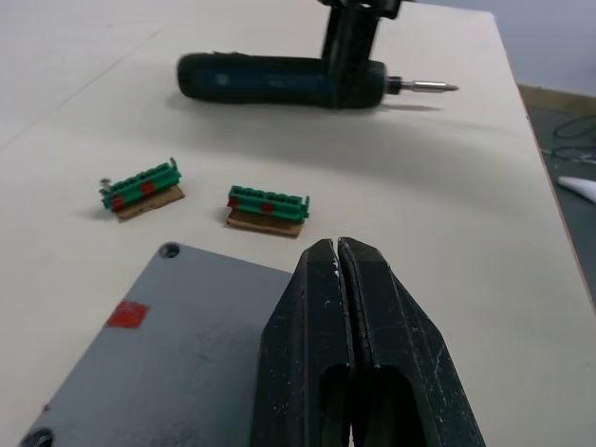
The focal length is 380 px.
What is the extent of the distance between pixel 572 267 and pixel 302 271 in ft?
0.665

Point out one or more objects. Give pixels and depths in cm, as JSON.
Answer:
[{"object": "grey lid", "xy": [176, 354], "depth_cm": 11.0}]

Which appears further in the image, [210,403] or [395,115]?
[395,115]

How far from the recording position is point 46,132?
10.79 inches

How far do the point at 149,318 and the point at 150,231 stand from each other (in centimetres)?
10.4

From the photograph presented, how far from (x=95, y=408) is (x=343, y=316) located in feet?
0.261

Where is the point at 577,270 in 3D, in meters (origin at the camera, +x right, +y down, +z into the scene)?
(0.156, 0.026, 0.205)

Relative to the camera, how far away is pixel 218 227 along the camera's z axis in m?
0.216

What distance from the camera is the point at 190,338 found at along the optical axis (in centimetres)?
11.4

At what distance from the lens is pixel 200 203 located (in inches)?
9.00

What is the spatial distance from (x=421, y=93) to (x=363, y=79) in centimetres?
10.0

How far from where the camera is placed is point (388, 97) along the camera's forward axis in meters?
0.335

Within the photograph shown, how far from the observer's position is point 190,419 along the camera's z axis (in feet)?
0.322

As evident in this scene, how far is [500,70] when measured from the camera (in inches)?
15.25

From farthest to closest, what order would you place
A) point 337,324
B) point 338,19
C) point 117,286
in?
point 338,19 > point 117,286 > point 337,324

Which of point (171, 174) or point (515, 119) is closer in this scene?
point (171, 174)

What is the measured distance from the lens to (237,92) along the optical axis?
299 mm

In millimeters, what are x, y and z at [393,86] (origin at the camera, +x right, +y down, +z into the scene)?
(79, -113, 307)
